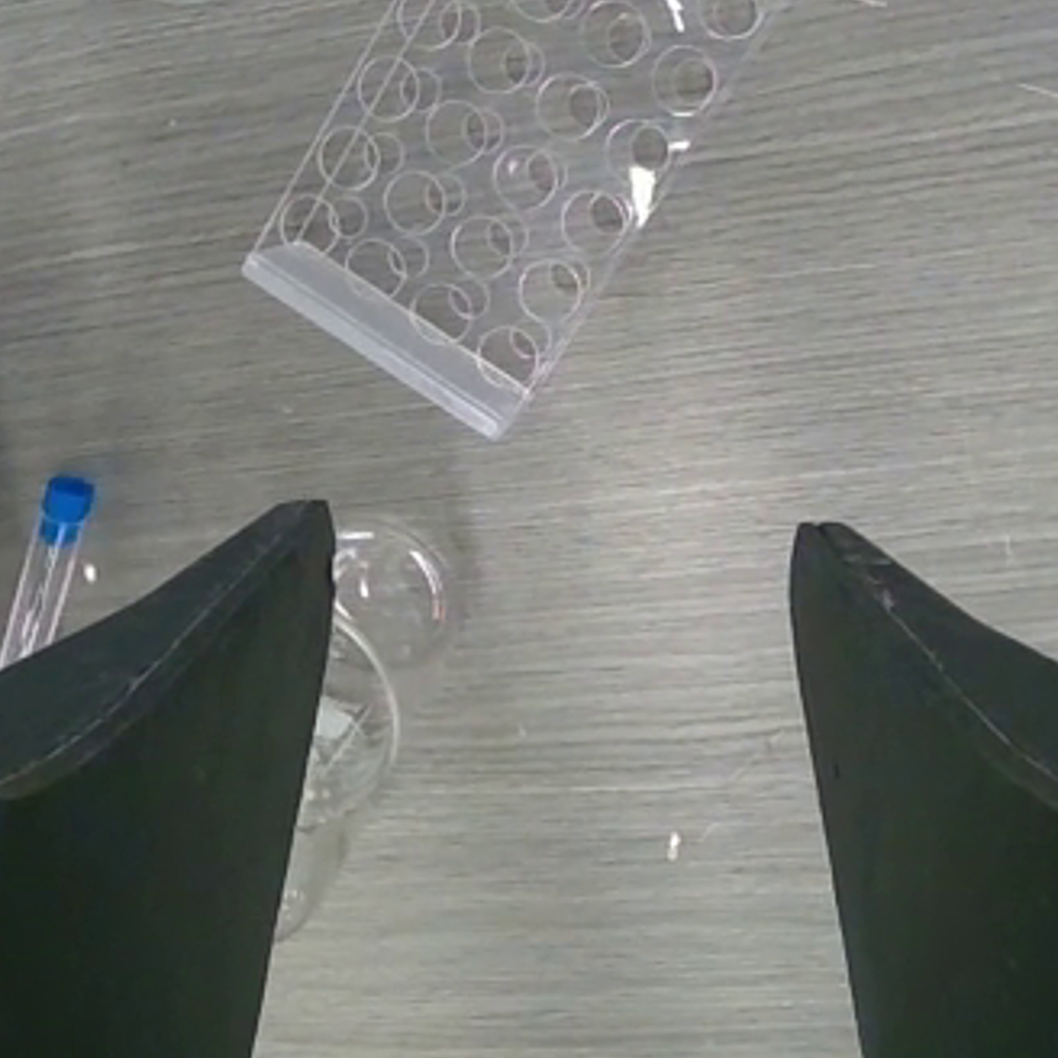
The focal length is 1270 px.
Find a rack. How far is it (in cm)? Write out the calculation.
Pixel: (520, 143)
Endpoints: (381, 18), (663, 199)
Apparent span = √((663 − 381)² + (199 − 18)²) = 335 px
Physical span ≈ 8.5 cm
Depth = focal length × physical span ÷ apparent span = 1270 × 8.5 ÷ 335 = 32.2 cm
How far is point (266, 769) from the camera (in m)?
0.120
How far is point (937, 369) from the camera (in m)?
0.318
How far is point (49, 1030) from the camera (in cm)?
7.2
